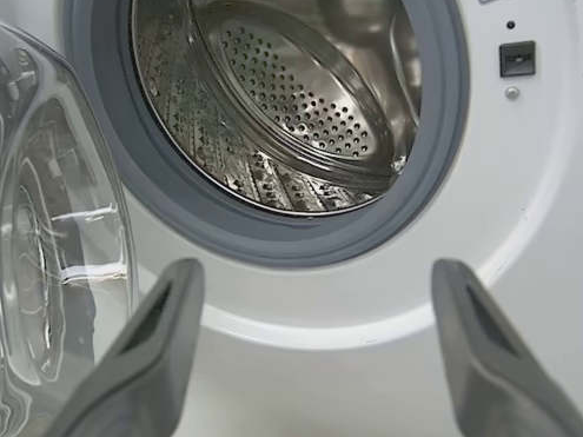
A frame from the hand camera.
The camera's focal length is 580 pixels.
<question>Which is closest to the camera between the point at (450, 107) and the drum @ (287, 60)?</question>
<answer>the point at (450, 107)</answer>
